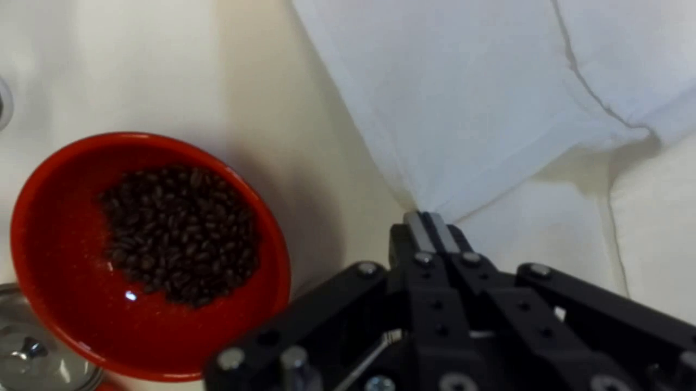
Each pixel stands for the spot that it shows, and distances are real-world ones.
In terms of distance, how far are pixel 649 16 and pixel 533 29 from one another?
6.4cm

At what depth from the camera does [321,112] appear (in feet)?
0.838

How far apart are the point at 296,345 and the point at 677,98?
268 millimetres

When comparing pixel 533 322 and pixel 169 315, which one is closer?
pixel 533 322

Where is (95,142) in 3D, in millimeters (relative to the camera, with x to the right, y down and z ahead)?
(-137, -29, 217)

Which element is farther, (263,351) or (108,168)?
(108,168)

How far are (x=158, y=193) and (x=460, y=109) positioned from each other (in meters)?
0.196

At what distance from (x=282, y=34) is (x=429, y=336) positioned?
0.688 ft

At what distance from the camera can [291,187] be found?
10.72 inches

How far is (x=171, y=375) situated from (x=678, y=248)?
345 mm

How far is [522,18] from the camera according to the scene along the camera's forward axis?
23.0 cm

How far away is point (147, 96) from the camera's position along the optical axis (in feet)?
0.846

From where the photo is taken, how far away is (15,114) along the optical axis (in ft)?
0.867

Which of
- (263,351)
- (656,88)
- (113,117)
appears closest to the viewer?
(263,351)

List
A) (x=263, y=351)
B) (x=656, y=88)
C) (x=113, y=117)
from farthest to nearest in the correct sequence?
(x=113, y=117), (x=656, y=88), (x=263, y=351)

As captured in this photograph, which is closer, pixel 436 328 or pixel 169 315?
pixel 436 328

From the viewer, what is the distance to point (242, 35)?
24.3 cm

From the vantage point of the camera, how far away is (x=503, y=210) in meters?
0.269

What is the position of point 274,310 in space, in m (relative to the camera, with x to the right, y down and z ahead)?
(-0.044, 0.068, 0.234)

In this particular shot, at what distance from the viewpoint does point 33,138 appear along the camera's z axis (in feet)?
0.885

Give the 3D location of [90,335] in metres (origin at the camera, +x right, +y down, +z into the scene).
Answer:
(-0.163, 0.088, 0.252)

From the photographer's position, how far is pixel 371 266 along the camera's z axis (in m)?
0.120

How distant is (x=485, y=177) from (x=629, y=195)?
100mm
